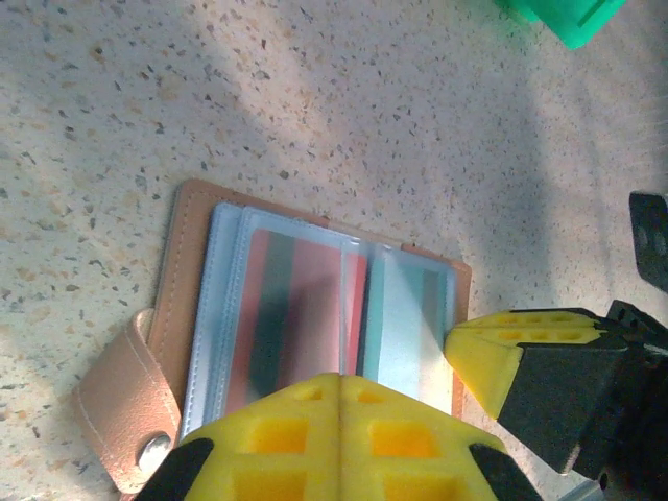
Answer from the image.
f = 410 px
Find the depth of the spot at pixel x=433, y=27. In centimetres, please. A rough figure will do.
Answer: 21 cm
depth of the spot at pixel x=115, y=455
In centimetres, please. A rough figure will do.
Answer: 10 cm
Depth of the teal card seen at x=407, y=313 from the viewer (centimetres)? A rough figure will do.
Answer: 18 cm
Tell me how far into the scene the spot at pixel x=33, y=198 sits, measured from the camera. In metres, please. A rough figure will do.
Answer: 0.11 m
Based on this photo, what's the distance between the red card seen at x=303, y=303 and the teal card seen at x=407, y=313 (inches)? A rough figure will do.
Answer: 2 in
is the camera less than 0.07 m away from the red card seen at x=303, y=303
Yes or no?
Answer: No
